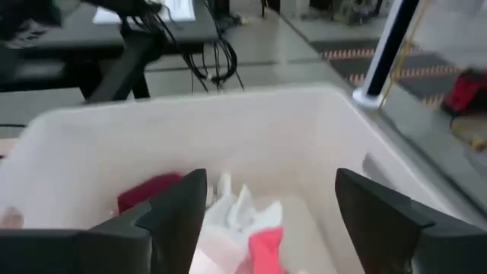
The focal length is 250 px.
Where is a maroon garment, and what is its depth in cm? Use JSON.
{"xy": [157, 183], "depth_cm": 35.0}
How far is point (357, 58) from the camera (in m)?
2.645
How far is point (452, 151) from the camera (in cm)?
177.5
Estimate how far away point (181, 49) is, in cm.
66.3
